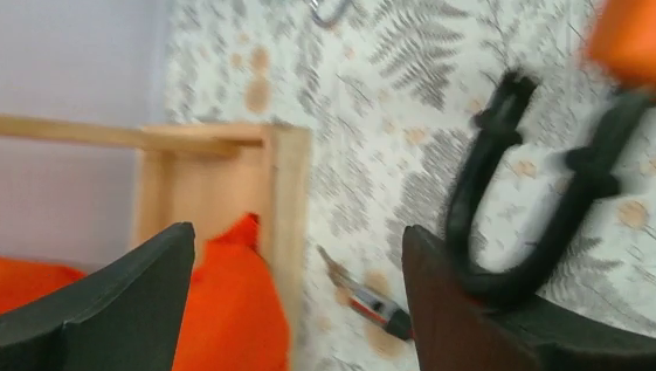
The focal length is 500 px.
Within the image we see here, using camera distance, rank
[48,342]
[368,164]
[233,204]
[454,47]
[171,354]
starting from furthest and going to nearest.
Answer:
[233,204]
[368,164]
[454,47]
[171,354]
[48,342]

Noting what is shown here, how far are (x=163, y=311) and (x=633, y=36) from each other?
0.346 feet

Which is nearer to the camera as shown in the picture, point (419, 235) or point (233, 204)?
point (419, 235)

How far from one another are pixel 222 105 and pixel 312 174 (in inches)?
6.46

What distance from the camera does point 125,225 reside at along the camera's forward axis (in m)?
0.649

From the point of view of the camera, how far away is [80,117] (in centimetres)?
60.8

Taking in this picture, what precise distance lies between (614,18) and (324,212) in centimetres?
43.9

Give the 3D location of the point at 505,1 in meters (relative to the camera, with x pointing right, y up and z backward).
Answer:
(0.141, 0.146, -0.399)

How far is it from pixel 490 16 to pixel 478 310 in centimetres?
36.9

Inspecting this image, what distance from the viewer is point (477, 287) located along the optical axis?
0.092 meters

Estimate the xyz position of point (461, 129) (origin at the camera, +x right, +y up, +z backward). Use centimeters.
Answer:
(11.0, 4.7, -41.9)

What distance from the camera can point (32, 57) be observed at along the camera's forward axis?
21.93 inches

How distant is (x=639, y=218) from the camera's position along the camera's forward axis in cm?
34.3

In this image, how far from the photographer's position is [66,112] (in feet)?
1.947

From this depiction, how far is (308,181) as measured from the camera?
1.680 feet

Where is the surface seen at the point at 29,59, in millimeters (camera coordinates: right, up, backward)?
(-343, 145, -555)

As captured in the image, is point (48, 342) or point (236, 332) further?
point (236, 332)

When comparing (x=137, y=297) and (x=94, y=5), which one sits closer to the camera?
(x=137, y=297)

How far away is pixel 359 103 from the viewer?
18.85 inches

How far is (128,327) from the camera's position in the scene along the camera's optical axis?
9.4cm

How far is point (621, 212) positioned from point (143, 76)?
57.9 centimetres

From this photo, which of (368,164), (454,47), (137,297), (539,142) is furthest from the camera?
(368,164)

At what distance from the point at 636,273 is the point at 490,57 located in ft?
0.616
